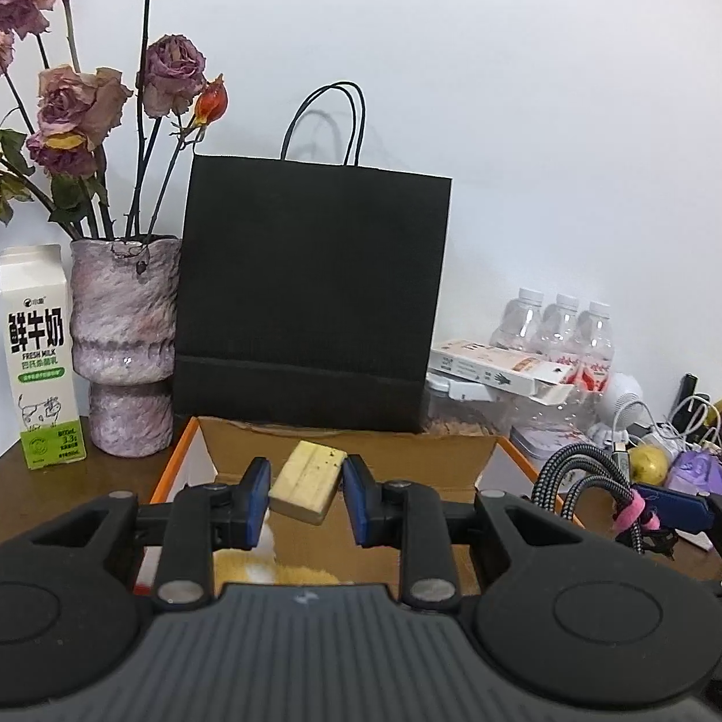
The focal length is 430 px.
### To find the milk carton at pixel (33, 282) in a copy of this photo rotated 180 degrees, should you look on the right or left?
Right.

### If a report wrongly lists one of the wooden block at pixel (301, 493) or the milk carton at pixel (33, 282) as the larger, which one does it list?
The wooden block.

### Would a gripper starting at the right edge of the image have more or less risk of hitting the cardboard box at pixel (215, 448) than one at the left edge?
Less.

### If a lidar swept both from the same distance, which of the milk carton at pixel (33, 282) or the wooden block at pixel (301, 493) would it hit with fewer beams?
The wooden block.

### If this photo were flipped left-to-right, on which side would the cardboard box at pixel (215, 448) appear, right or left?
Right.

